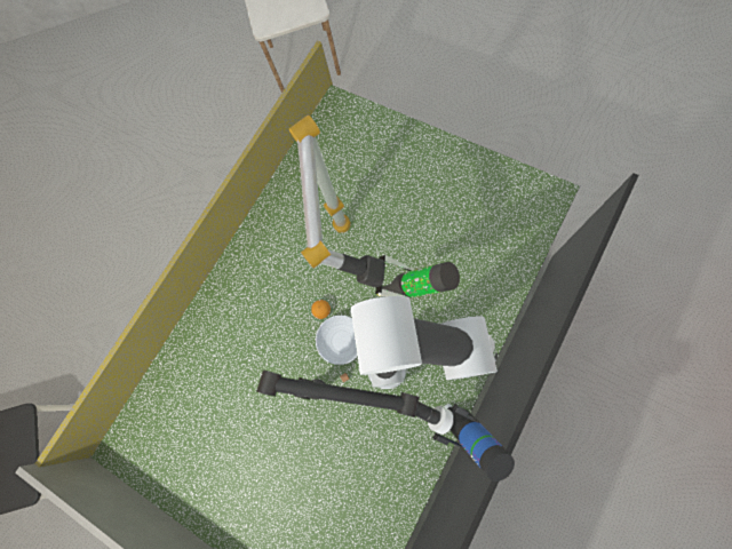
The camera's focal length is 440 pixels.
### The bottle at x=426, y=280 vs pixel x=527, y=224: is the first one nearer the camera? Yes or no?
Yes.

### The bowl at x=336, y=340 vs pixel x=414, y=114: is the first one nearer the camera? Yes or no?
Yes.

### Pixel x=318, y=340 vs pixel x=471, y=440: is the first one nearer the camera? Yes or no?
No.

